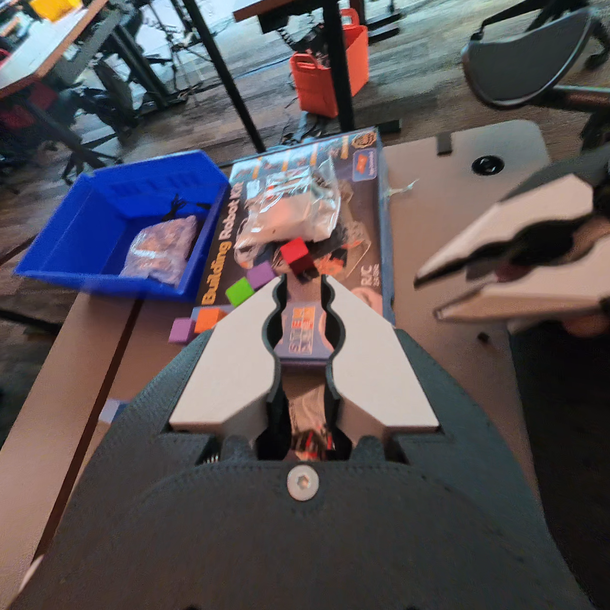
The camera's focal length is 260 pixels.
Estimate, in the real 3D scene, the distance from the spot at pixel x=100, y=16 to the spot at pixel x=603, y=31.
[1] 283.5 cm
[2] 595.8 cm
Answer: 1
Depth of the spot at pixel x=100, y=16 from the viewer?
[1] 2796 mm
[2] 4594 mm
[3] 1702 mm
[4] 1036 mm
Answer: 3
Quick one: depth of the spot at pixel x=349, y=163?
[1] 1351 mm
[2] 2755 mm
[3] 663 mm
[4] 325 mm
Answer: 4
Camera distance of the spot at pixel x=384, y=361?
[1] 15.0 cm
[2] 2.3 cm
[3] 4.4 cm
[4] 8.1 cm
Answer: 4
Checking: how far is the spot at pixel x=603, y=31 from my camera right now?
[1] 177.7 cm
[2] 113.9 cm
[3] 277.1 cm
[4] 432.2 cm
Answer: 2
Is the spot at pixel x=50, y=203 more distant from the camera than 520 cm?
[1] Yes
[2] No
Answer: 2
